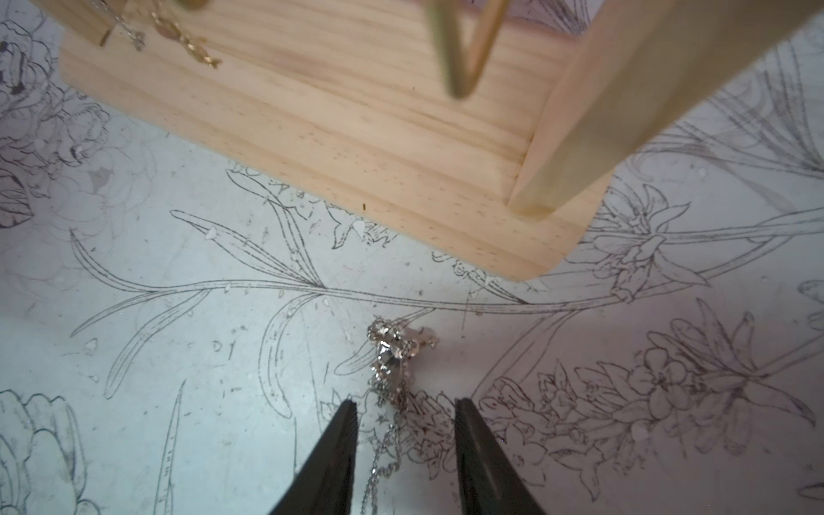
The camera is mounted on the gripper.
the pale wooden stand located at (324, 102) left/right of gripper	left
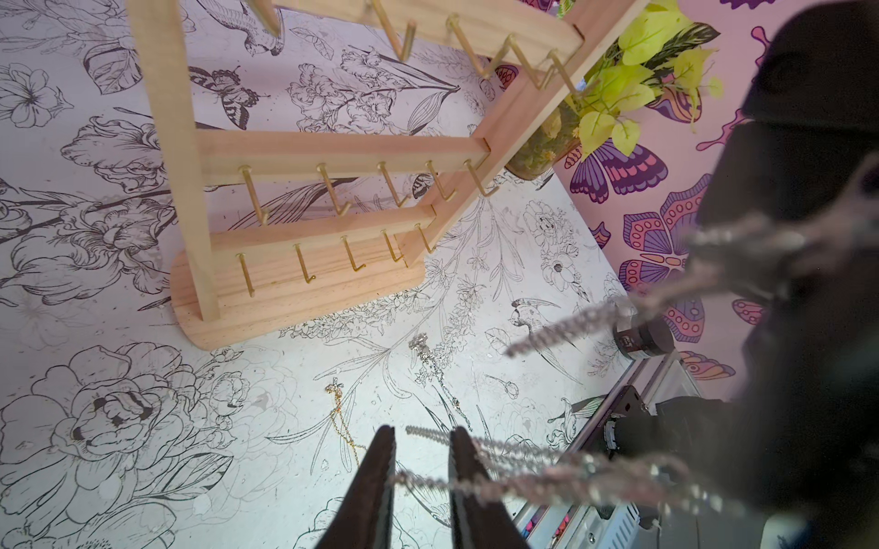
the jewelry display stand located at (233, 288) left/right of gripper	left
